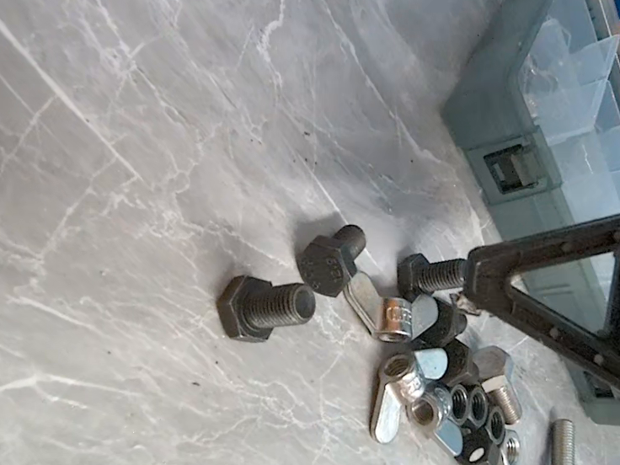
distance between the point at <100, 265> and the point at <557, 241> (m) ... 0.14
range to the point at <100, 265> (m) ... 0.18
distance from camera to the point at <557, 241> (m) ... 0.18
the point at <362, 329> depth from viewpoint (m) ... 0.26
